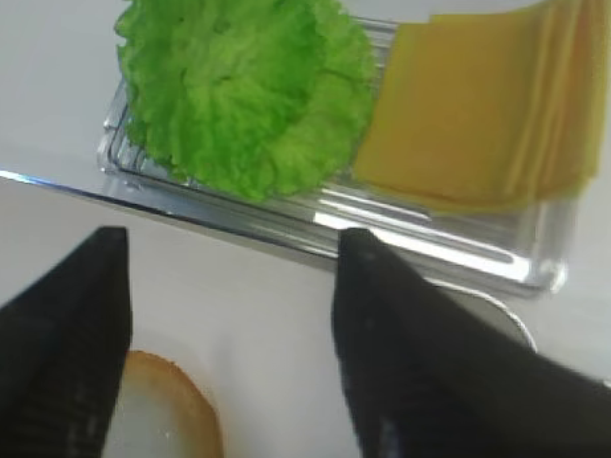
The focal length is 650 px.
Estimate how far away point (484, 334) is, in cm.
8.0
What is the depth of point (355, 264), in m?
0.101
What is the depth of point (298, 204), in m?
0.312
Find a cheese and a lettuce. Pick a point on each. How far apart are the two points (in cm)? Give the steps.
Cheese: at (483, 110), depth ≈ 26.8 cm
Lettuce: at (244, 84), depth ≈ 31.5 cm
Difference across the image ≈ 9.9 cm
Depth difference = 31.5 − 26.8 = 4.7 cm
Total distance = √(difference across the image² + depth difference²) = √(9.9² + 4.7²) = 11.0 cm
